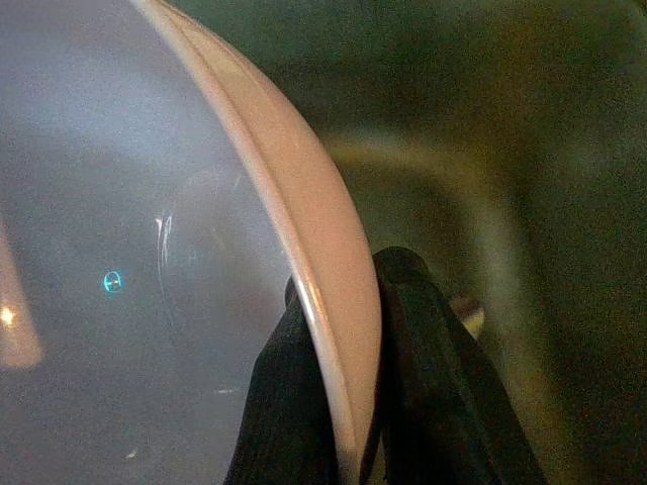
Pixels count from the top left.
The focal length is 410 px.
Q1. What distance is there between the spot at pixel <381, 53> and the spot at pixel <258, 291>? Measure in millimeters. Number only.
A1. 167

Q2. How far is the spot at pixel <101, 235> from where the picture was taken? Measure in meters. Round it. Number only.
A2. 0.14

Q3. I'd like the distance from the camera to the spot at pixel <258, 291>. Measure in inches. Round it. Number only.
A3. 5

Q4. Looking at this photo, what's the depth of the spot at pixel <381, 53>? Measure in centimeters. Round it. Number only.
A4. 23

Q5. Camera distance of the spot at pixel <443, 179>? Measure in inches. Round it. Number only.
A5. 10

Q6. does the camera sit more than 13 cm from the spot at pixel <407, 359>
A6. no

